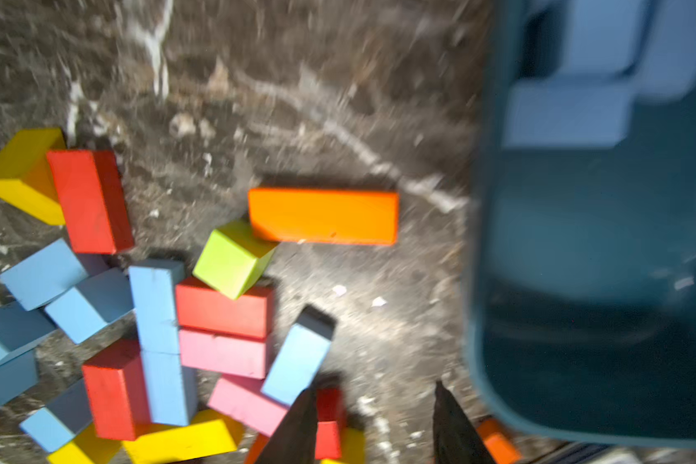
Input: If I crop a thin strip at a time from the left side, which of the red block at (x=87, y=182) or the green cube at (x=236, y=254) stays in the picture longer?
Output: the green cube
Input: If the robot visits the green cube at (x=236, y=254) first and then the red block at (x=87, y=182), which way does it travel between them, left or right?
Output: left
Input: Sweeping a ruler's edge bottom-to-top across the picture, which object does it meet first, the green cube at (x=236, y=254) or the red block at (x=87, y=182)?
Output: the green cube
